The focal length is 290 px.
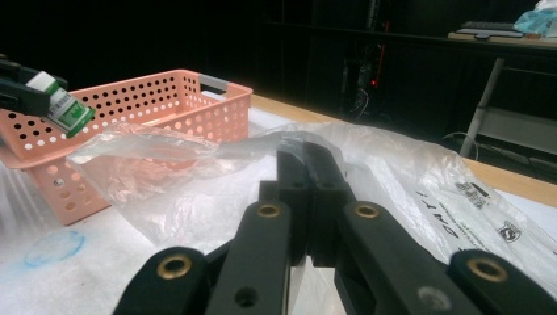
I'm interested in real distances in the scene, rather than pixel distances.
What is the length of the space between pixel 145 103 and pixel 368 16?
5.750 ft

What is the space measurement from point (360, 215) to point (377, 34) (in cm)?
108.2

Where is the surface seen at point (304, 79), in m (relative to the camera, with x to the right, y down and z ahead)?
(0.142, -0.425, 1.556)

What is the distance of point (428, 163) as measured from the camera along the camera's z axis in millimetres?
341

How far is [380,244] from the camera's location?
0.201 feet

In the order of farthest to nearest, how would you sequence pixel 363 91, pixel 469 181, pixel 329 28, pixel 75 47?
pixel 363 91 → pixel 329 28 → pixel 75 47 → pixel 469 181

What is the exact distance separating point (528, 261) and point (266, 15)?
144.1 centimetres

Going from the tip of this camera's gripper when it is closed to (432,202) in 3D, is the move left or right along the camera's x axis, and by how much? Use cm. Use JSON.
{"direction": "right", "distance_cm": 15.5}

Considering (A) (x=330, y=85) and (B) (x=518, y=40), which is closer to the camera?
(B) (x=518, y=40)

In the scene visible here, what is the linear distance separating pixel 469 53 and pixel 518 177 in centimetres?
65.3

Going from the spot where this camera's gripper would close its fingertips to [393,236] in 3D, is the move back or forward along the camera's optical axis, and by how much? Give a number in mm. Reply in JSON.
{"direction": "back", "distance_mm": 49}

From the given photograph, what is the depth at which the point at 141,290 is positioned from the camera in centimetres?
5.1

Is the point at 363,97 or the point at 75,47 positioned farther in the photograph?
the point at 363,97

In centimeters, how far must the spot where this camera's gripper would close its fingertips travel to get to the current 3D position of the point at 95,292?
22.5

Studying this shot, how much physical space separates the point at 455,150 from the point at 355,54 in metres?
0.84

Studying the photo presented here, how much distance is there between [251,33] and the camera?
1.43m

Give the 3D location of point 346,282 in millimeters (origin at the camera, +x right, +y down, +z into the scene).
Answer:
(18, 33, 74)

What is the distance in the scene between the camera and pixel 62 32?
80.5 centimetres

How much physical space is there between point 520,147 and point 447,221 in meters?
1.56

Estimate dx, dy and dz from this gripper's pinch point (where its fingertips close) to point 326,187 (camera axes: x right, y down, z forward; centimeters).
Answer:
(0.5, 0.2, -3.1)

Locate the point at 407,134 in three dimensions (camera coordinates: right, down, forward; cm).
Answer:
(81.4, -14.4, 178.6)

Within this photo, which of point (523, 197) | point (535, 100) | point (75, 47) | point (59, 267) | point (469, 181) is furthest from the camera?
point (535, 100)

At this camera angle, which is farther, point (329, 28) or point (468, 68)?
point (468, 68)

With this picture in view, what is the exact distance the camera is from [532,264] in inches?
9.28

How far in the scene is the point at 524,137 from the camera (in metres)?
1.36

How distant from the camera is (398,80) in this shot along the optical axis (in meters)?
1.79

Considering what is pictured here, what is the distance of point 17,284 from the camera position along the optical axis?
0.24m
